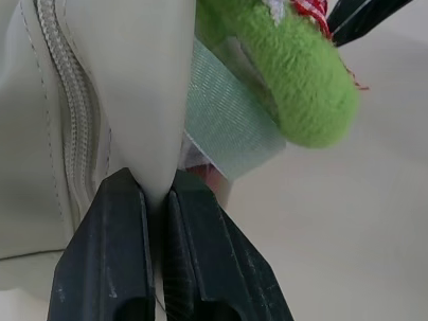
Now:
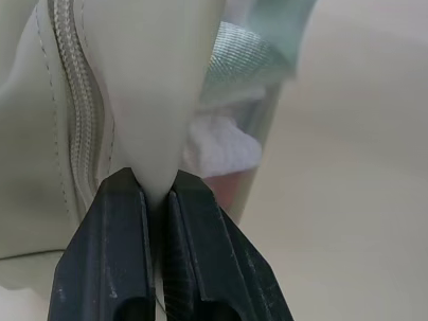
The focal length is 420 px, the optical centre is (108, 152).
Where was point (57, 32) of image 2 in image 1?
moved
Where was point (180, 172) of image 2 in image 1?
on the gripper
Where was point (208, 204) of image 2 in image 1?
on the gripper
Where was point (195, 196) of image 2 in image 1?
on the gripper
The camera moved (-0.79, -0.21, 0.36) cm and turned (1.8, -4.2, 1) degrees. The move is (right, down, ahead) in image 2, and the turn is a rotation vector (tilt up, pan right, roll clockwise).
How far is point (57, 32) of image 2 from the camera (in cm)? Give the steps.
Match in image 1: it moved, so can't triangulate
Depth by eye ~ 9.7 cm
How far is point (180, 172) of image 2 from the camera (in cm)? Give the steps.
Match in image 1: it moves with the camera, so can't triangulate
Depth by eye ~ 8.3 cm
